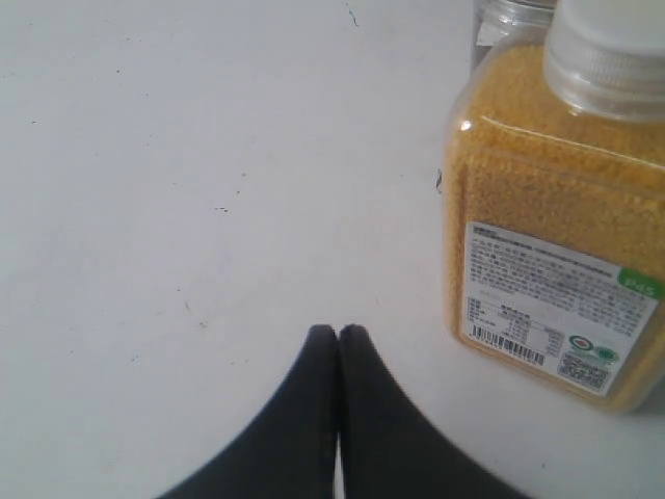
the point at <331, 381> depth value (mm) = 90
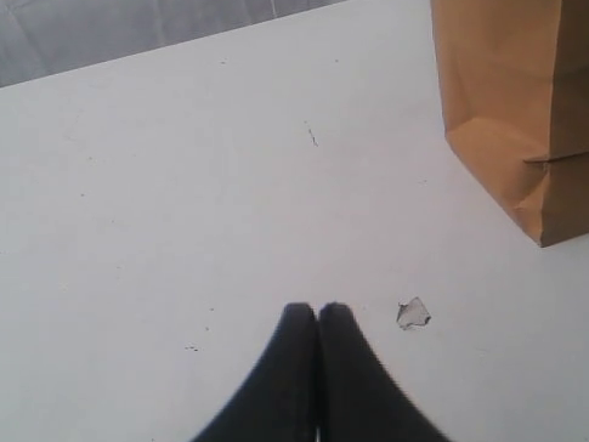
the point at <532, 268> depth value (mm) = 393
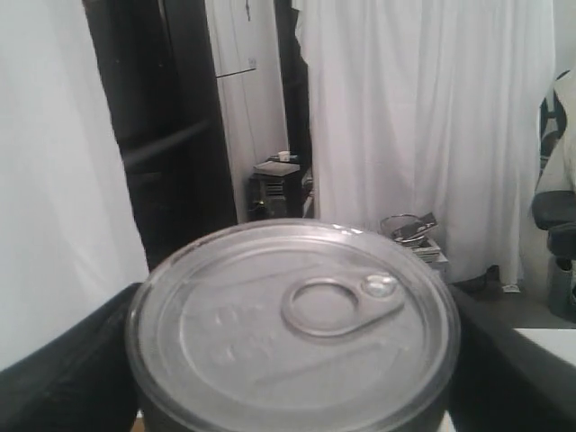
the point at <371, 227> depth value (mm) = 2030
